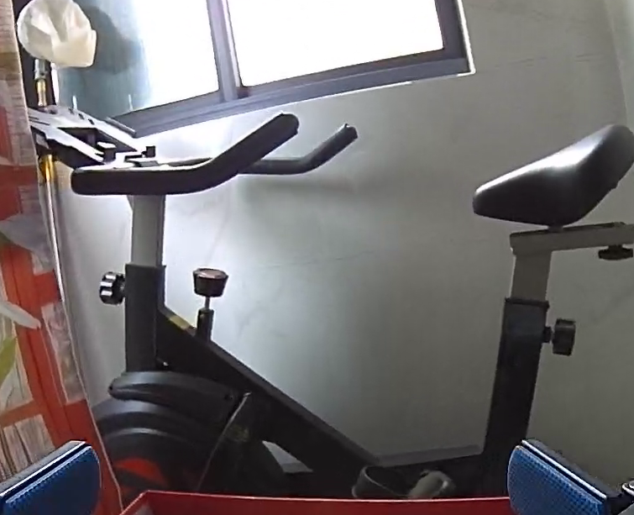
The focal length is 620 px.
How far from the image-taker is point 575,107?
3.420 feet

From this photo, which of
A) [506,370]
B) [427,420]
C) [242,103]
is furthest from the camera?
[242,103]

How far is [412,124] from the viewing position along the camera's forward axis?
112.3 cm

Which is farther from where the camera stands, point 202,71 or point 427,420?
point 202,71

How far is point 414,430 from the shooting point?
1.190 m

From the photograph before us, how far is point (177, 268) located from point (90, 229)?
8.75 inches

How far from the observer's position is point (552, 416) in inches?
44.79

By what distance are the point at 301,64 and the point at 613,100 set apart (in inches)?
25.86

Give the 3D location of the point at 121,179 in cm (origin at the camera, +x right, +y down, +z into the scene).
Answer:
(-23.6, -9.6, 73.1)

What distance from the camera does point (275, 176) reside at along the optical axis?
3.941 ft

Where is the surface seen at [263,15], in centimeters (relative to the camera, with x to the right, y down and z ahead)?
(-11.7, -53.9, 132.3)

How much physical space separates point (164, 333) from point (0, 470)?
14.15 inches

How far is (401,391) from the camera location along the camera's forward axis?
118.8 cm

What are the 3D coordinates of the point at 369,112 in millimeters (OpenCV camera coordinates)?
(96, -267, 1140)

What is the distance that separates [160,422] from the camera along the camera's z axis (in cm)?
98.7

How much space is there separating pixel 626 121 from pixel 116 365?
3.713 ft

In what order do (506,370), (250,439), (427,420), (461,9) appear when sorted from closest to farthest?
(506,370), (250,439), (461,9), (427,420)

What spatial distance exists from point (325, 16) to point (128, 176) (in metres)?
0.753

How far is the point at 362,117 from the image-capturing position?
3.756 ft

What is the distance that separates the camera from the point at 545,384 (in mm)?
1132

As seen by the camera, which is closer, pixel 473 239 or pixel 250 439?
pixel 250 439

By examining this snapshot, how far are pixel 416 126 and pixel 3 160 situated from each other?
707 mm

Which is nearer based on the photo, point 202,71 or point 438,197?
point 438,197
